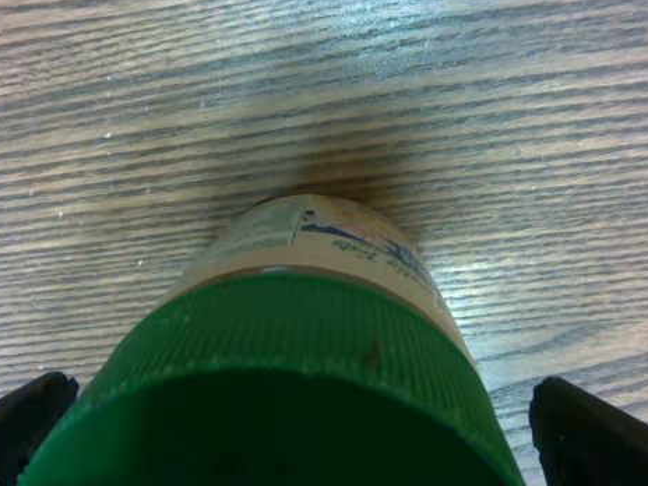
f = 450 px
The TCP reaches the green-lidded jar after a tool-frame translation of 0 centimeters left, 4 centimeters up and 3 centimeters back.
